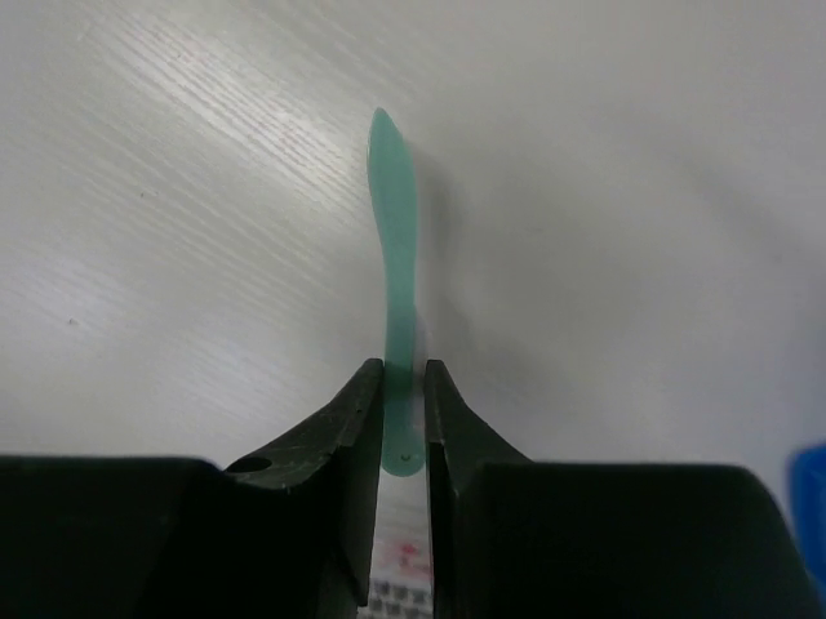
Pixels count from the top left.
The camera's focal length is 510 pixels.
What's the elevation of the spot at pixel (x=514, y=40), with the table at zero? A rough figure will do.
0 centimeters.
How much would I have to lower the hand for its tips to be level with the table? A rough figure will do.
4 centimeters.
